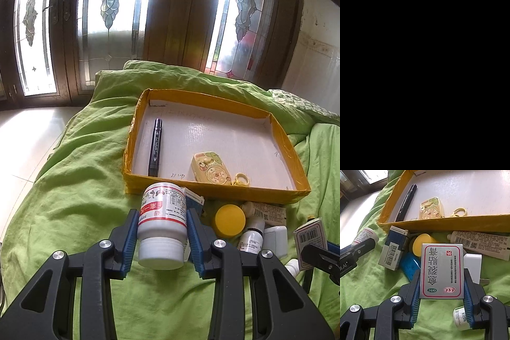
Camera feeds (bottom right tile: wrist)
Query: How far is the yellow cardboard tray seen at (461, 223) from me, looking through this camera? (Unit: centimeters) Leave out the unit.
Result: 19.6
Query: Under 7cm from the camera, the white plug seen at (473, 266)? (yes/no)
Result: no
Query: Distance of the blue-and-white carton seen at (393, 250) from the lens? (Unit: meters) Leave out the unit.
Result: 0.243
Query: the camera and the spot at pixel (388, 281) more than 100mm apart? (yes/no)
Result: yes
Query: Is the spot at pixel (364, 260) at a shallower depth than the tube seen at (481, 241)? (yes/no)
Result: no
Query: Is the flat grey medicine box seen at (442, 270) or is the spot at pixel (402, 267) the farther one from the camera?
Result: spot at pixel (402, 267)
